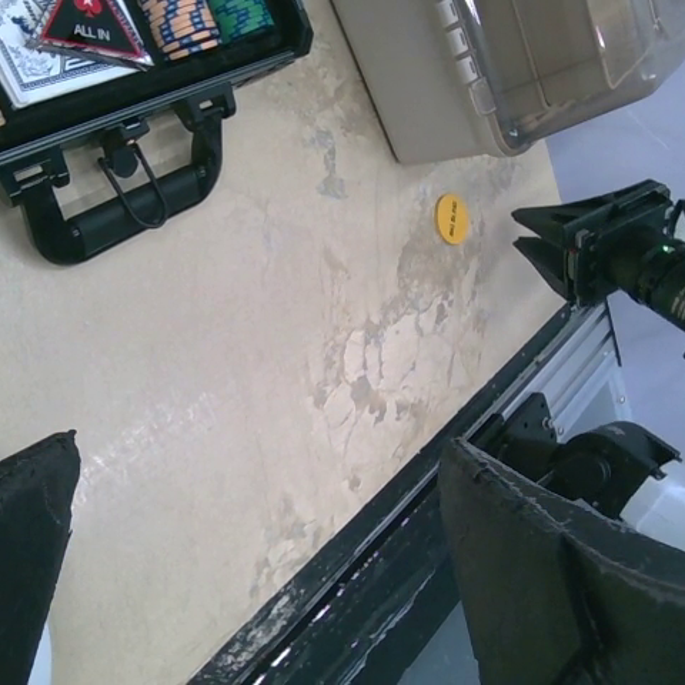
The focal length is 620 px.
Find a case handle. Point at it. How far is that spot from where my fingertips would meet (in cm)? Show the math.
Where the fingertips would meet: at (259, 448), depth ≈ 14.8 cm
Case handle: at (74, 239), depth ≈ 33.8 cm
Forward = object depth - fingertip depth = 33.8 - 14.8 = 19.0 cm
Right of the fingertips ≈ -11.2 cm
Down from the fingertips ≈ -8.4 cm
Distance = √(forward² + right² + down²) = √(19.0² + (-11.2)² + (-8.4)²) = 23.6 cm
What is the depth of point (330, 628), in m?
0.481
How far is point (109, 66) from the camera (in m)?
0.345
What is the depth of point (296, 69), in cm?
46.9
